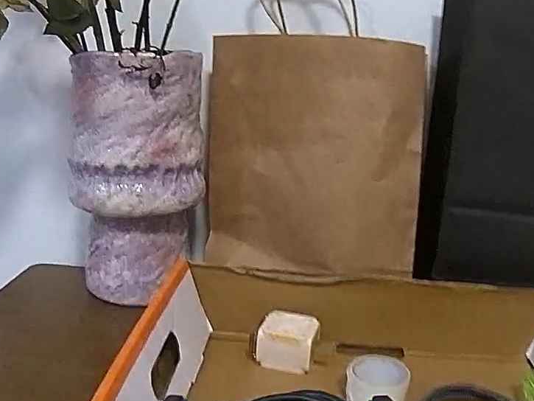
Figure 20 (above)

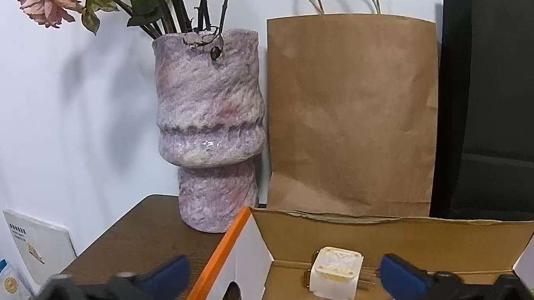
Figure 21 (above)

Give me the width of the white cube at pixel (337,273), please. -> About 43 millimetres.
